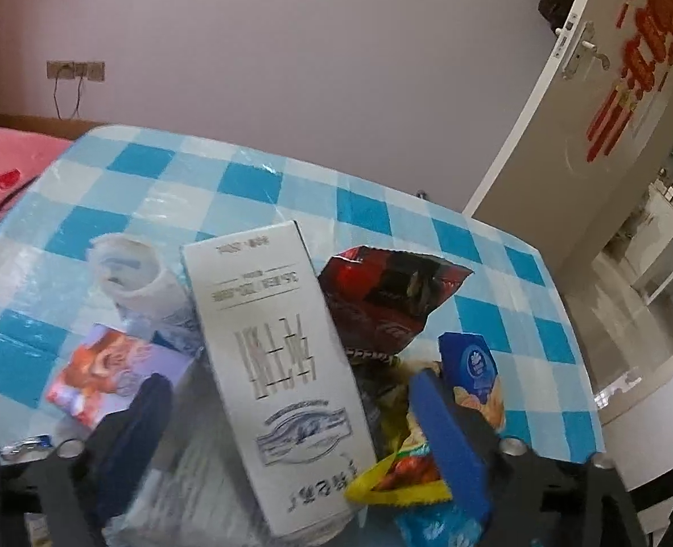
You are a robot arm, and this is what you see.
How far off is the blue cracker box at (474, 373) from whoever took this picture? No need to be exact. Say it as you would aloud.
Twenty-two centimetres.
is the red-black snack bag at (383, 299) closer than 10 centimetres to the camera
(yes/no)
No.
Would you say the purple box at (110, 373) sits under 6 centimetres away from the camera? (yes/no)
No.
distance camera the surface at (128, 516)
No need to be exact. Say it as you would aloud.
Eleven centimetres.
